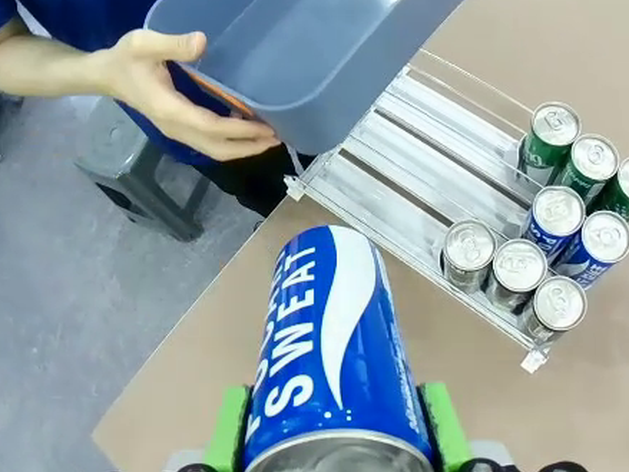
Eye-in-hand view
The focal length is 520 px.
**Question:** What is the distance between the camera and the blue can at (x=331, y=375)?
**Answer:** It's roughly 123 mm from the lens.

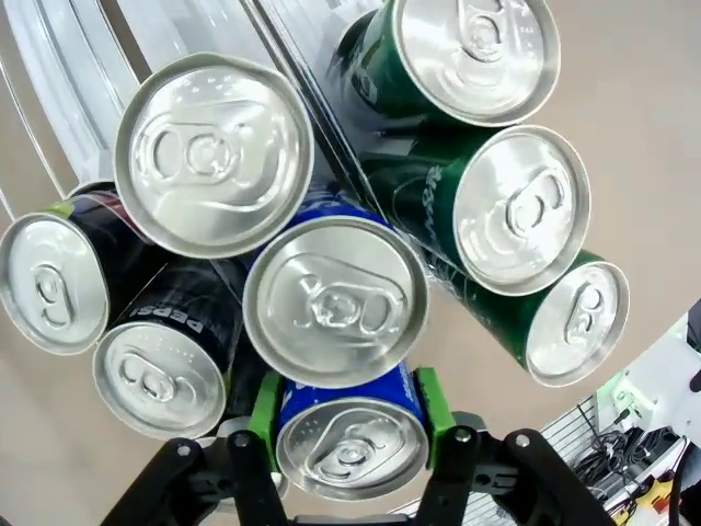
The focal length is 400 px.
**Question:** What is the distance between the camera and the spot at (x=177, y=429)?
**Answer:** It's roughly 131 mm from the lens.

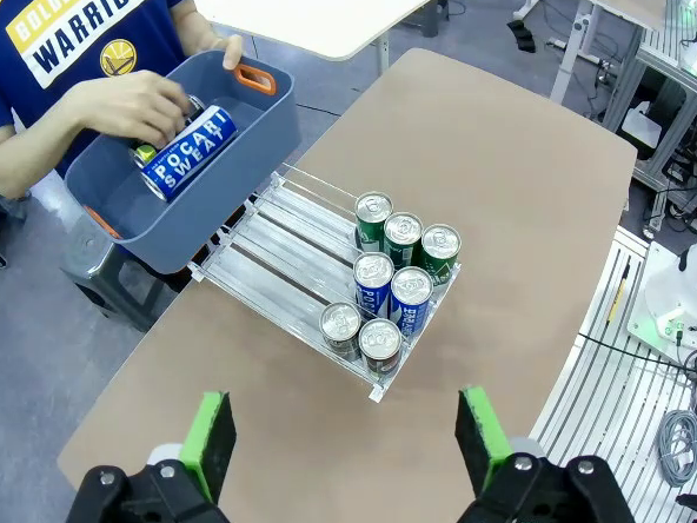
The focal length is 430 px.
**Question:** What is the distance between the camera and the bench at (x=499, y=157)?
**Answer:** It's roughly 774 mm from the lens.

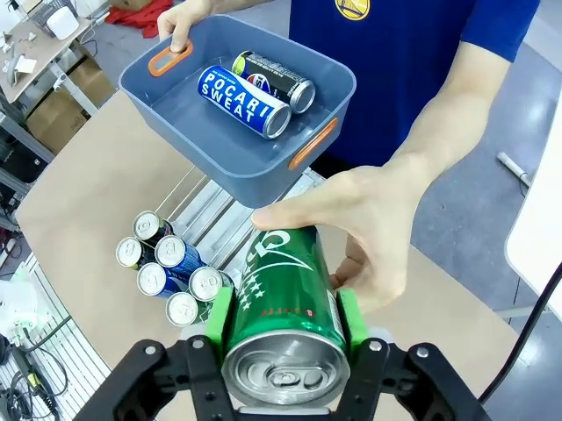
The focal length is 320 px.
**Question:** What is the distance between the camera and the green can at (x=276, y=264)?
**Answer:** It's roughly 143 mm from the lens.

